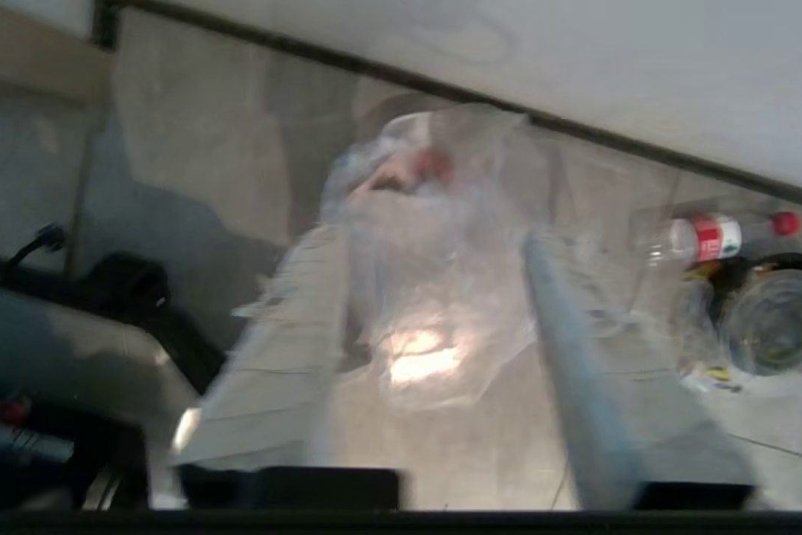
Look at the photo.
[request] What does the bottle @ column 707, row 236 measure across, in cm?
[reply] roughly 6.1 centimetres
